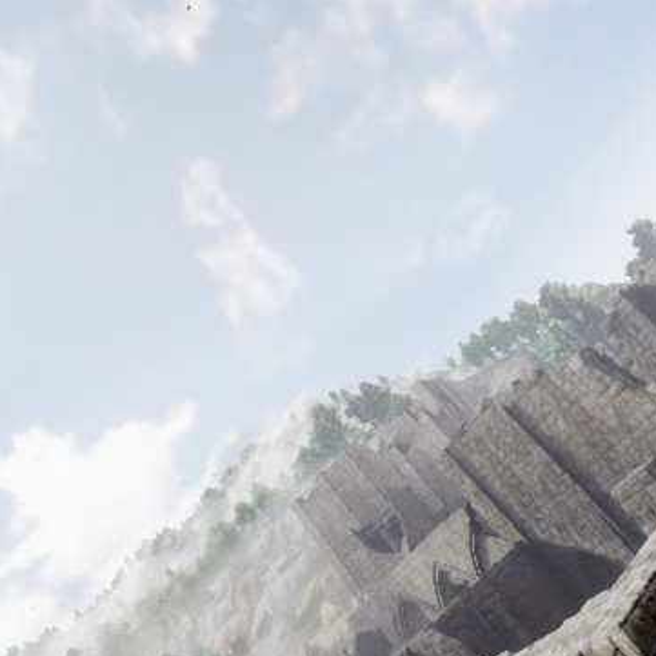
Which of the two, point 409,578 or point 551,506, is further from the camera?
point 409,578

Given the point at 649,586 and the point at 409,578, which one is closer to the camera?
the point at 649,586

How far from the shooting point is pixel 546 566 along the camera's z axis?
100 feet

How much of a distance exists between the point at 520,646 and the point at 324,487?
39.9 metres

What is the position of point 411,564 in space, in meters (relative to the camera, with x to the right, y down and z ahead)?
(5.28, 14.96, 37.16)

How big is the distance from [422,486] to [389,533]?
5693mm

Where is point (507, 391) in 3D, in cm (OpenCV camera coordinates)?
(910, 324, 2968)

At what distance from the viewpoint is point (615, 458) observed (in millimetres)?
26654

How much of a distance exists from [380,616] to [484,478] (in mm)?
32369

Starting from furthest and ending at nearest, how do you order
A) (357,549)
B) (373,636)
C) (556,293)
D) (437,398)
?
(556,293)
(437,398)
(357,549)
(373,636)

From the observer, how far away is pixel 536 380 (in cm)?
2836

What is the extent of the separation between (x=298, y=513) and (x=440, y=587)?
3325 centimetres

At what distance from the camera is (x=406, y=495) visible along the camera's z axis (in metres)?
54.5

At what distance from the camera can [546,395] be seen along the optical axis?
28.3 m

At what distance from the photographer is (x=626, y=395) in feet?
83.9

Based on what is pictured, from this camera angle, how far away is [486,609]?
1072 inches

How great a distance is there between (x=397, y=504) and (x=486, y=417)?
2334 centimetres

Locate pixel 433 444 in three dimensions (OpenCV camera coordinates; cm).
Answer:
(1049, 1163, 5837)

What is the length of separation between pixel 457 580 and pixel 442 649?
12.8 metres

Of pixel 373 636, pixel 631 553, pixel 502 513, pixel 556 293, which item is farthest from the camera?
pixel 556 293

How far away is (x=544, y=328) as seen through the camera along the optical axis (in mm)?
67469

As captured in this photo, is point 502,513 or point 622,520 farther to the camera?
point 502,513

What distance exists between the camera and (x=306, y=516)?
6665 centimetres
